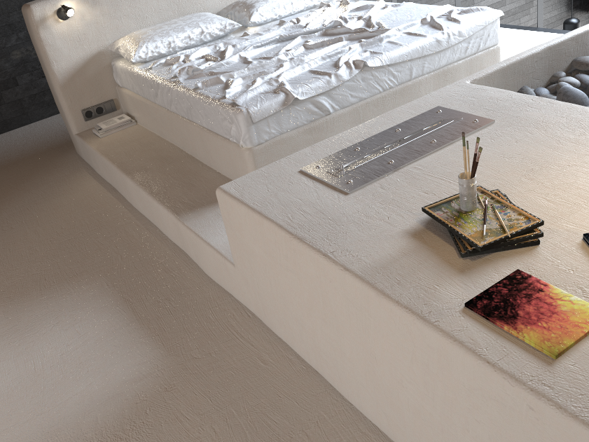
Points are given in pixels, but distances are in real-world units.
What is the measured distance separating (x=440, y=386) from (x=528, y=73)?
203cm

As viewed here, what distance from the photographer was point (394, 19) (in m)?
3.85

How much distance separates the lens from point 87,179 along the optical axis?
4.19 metres

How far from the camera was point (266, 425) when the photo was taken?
2047 mm

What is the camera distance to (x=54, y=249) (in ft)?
11.1

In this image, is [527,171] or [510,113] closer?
[527,171]

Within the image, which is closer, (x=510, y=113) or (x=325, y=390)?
(x=325, y=390)

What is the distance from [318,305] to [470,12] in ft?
8.07

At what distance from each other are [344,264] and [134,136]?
2.78 meters

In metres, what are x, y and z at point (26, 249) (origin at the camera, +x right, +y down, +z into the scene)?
(-1.50, 0.16, 3.46)

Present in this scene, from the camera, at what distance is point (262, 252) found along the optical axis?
2187 mm

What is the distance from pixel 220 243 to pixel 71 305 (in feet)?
2.60

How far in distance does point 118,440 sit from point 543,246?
4.90 ft

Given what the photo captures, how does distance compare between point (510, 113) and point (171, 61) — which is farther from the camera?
point (171, 61)

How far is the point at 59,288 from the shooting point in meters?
3.03

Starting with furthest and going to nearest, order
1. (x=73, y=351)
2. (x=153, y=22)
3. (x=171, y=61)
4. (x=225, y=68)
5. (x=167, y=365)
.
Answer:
1. (x=153, y=22)
2. (x=171, y=61)
3. (x=225, y=68)
4. (x=73, y=351)
5. (x=167, y=365)

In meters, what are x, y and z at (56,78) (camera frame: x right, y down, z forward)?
(-1.64, -0.98, 4.24)

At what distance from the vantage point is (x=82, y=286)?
3.01 meters

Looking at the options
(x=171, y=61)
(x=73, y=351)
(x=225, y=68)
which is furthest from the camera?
(x=171, y=61)

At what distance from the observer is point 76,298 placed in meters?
2.92

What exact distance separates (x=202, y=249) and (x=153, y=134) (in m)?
1.58

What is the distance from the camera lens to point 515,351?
1334 millimetres

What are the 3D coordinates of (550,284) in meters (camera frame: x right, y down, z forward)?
(0.61, 0.15, 1.48)
